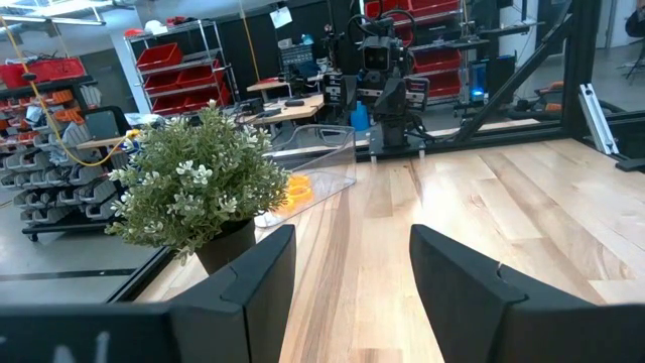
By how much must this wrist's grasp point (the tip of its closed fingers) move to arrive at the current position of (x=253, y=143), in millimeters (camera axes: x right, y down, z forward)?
(-90, -64, 255)

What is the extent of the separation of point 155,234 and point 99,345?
0.330m

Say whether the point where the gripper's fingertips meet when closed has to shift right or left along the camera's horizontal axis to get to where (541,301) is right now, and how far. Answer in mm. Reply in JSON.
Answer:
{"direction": "right", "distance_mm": 29}

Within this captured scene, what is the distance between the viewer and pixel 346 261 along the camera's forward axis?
1.395 feet

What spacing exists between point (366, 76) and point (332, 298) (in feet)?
1.244

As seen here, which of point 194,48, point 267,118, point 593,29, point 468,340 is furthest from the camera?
point 194,48

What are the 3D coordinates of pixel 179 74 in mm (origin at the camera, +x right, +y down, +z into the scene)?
(-1979, -1498, 4417)

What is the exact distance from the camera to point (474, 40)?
3.439m

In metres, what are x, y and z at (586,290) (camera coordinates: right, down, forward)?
(0.254, 0.104, 0.314)

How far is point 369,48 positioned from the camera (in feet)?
1.838

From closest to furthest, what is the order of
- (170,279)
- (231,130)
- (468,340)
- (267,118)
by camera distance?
(468,340)
(231,130)
(170,279)
(267,118)

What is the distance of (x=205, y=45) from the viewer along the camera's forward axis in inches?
171.58

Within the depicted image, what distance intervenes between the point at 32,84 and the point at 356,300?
284.2cm

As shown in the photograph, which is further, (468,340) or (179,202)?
(179,202)

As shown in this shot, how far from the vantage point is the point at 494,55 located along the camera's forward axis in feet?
11.057

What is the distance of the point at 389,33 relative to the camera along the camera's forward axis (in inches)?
23.08

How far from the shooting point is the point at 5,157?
2.644m

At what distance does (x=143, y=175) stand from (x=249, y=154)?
0.363 feet

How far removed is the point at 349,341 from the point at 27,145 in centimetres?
330.4

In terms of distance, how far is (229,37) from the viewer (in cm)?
431.6

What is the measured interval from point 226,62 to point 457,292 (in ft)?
15.887

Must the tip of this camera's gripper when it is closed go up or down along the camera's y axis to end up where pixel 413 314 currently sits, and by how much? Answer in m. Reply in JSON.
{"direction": "down", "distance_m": 0.112}

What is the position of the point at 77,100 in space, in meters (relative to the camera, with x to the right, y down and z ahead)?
(-1.903, -0.642, 2.475)

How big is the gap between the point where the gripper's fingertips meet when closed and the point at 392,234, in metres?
0.372

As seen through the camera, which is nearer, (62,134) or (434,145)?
(434,145)

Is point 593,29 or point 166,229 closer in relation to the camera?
point 166,229

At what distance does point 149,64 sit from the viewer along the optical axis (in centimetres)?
436.9
